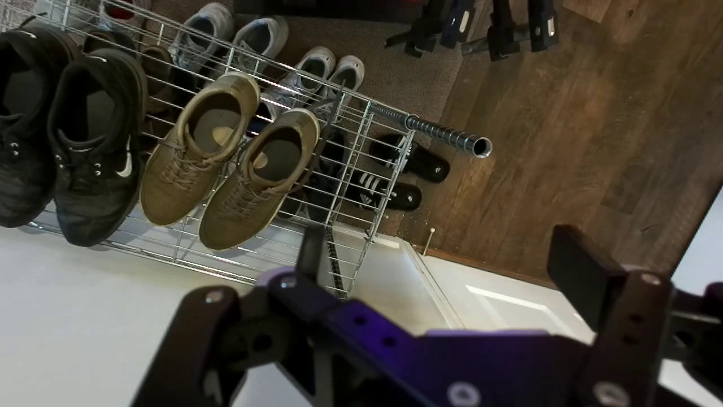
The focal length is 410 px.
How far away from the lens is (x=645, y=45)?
57.14 inches

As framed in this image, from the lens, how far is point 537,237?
160.8 centimetres

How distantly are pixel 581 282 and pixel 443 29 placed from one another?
33.0 cm

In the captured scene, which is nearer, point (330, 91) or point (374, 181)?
point (330, 91)

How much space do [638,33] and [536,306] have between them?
1.003 m

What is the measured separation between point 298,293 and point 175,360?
1.33 inches

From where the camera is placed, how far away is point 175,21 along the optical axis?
1100 mm

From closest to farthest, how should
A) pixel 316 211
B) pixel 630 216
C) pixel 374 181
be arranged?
pixel 316 211, pixel 374 181, pixel 630 216

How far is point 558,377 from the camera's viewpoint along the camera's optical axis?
0.085 meters

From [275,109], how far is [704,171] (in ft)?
5.568

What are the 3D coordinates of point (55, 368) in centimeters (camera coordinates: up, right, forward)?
(-19.0, -35.9, 48.3)

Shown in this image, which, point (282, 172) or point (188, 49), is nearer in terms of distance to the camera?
point (282, 172)

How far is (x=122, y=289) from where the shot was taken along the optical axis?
2.173ft

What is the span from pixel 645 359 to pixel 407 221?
4.649ft

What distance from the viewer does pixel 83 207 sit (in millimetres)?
610

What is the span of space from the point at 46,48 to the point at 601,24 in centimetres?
153.7

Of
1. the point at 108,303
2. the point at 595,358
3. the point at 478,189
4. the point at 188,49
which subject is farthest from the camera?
the point at 478,189

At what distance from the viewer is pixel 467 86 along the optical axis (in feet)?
4.408

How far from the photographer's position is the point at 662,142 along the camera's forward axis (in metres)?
1.578

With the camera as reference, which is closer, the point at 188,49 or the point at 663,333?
the point at 663,333

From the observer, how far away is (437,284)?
4.076 feet

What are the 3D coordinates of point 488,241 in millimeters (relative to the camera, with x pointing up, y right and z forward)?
(-138, 473, 1575)

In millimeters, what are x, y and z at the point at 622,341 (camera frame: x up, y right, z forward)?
(-28, 54, 86)
